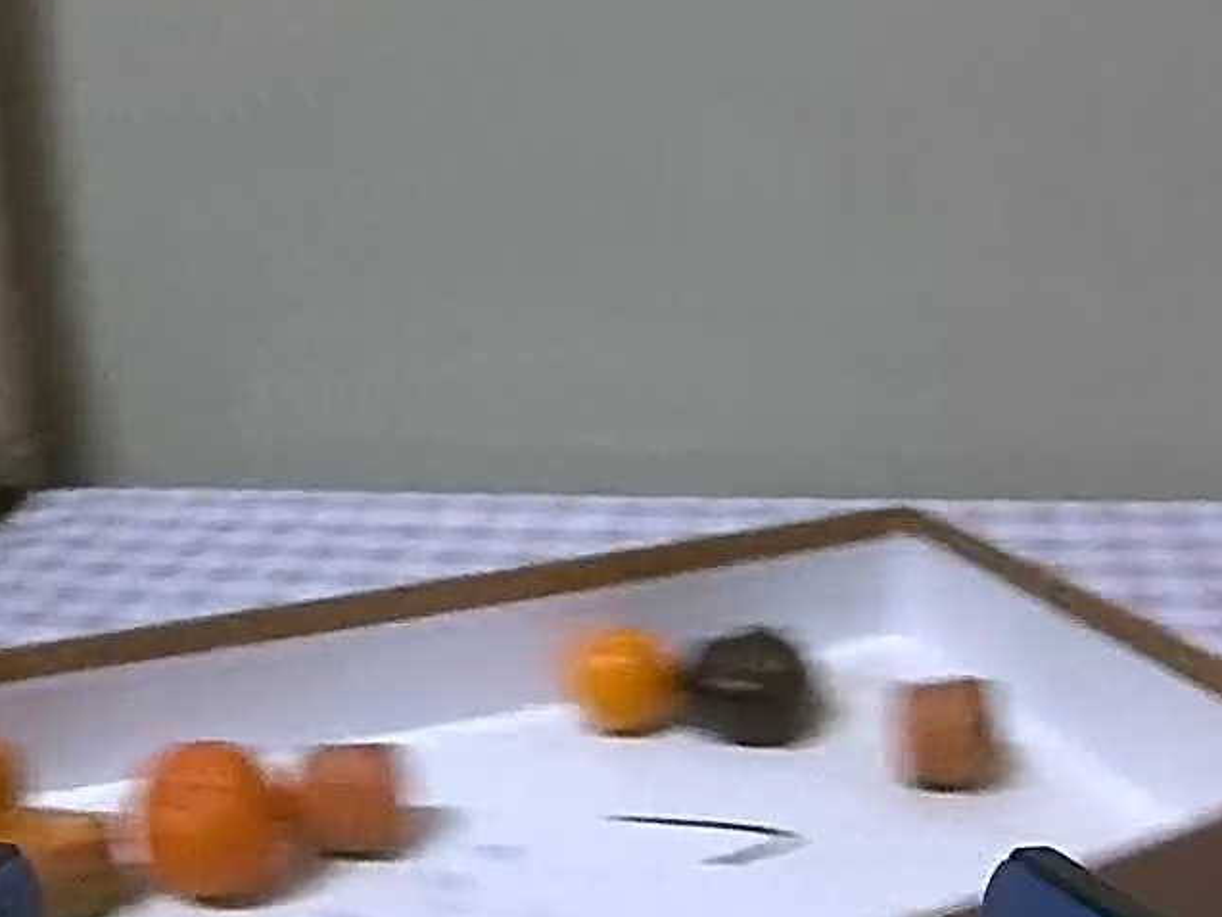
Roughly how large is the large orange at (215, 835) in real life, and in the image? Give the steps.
Actual size ~ 4.0 cm
Endpoints: (173, 749), (247, 901)
Size in pixels = sqrt((247 - 173)**2 + (901 - 749)**2) = 169 px
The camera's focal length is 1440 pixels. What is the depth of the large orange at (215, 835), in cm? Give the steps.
Distance from the camera = focal length * actual size / size in pixels = 1440 * 4.0 / 169 = 34.1 cm
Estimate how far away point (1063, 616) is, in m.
0.385
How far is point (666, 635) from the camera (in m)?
0.440
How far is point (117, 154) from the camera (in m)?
0.713
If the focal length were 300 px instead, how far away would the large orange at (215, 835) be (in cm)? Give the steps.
Distance from the camera = focal length * actual size / size in pixels = 300 * 4.0 / 169 = 7.1 cm
